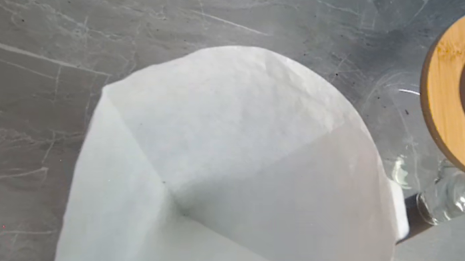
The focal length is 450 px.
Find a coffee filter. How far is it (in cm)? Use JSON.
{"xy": [222, 205], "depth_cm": 20.5}
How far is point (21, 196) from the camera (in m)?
0.276
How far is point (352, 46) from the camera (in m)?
0.399
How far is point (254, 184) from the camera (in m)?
0.195
